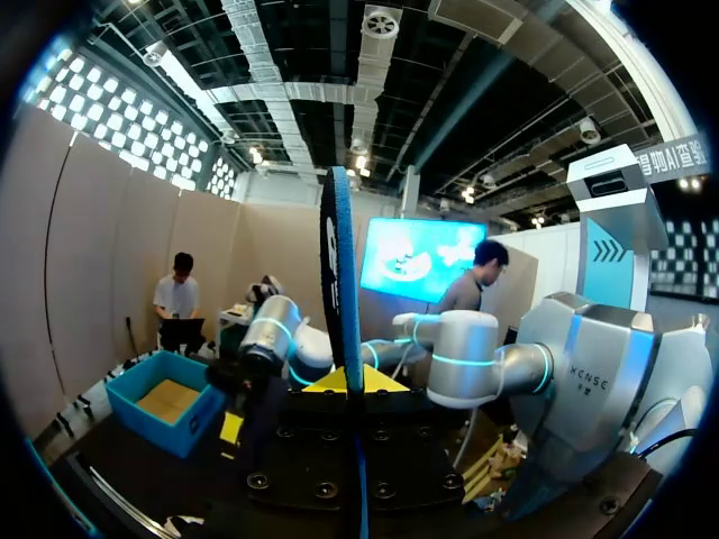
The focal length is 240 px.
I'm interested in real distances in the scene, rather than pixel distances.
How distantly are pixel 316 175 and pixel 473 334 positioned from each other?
7.430m

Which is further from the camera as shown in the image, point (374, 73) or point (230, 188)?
point (230, 188)

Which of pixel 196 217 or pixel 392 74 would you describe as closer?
pixel 196 217

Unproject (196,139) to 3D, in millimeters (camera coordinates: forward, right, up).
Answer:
(4504, -4340, 3632)

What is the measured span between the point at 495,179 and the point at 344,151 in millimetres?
4287

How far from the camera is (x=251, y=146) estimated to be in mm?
5842

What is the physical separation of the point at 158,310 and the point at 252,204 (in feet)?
5.266

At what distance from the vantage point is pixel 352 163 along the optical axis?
6530 millimetres

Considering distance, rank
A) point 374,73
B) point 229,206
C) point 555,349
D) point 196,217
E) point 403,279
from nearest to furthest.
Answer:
point 555,349
point 403,279
point 196,217
point 229,206
point 374,73

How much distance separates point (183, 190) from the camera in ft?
6.241

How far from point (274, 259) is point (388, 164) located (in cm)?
541.0

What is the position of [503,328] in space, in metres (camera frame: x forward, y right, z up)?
(2.332, 1.690, -0.618)

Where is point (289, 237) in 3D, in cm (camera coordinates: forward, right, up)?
(248.2, -74.1, 40.7)

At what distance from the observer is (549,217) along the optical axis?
5.473m

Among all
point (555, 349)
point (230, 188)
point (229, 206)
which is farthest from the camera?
point (230, 188)

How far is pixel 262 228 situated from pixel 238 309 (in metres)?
0.951

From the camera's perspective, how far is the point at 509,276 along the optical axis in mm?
2301

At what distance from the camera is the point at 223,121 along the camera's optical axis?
172.29 inches

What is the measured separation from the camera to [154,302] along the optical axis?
1586mm

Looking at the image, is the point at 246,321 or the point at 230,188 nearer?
the point at 246,321

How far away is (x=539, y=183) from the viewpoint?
448.8 centimetres

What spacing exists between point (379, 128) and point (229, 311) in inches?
211.88

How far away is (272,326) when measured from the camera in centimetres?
45.7
